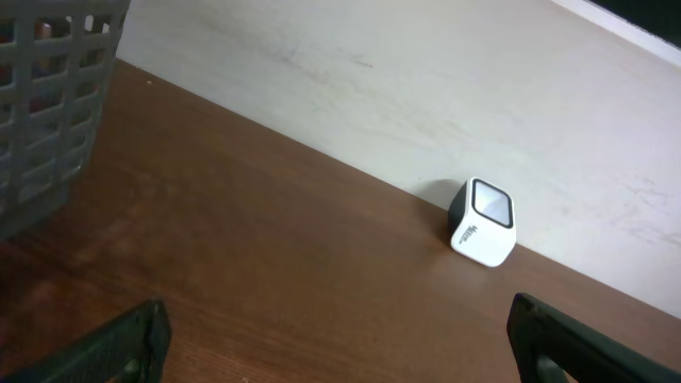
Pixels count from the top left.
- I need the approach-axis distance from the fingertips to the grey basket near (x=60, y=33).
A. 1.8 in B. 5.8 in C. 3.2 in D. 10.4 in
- B
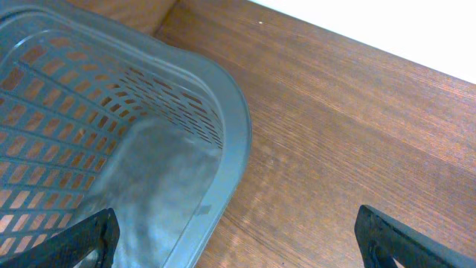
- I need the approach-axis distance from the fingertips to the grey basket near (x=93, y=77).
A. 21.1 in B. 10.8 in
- B
